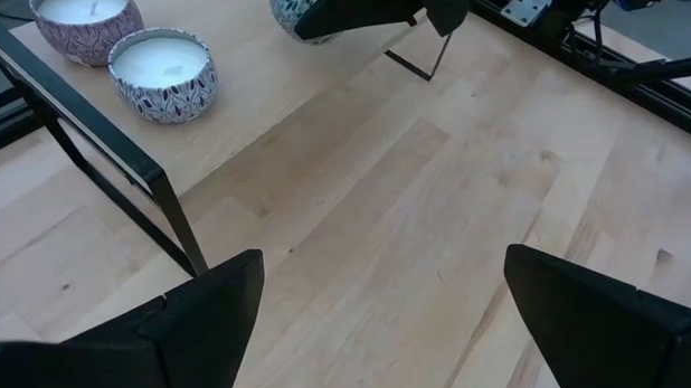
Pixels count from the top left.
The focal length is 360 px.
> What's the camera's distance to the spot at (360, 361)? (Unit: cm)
Roughly 32.2 cm.
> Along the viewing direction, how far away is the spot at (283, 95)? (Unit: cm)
The depth is 27.2 cm.
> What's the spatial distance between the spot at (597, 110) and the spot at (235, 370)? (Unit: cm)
Roughly 65.0 cm in a straight line.
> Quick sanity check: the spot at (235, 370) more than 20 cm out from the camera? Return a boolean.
false
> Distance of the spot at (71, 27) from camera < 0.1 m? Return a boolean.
false
